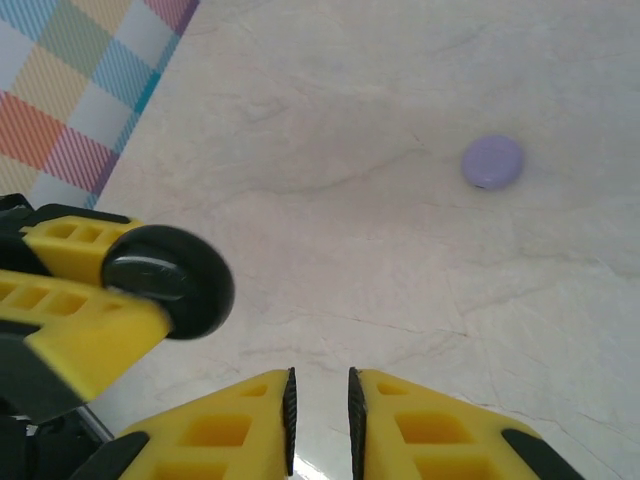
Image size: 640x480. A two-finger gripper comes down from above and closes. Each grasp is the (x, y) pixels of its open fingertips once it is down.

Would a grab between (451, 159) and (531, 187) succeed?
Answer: Yes

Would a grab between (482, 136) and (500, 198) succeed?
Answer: Yes

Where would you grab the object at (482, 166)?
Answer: [[453, 176], [535, 154]]

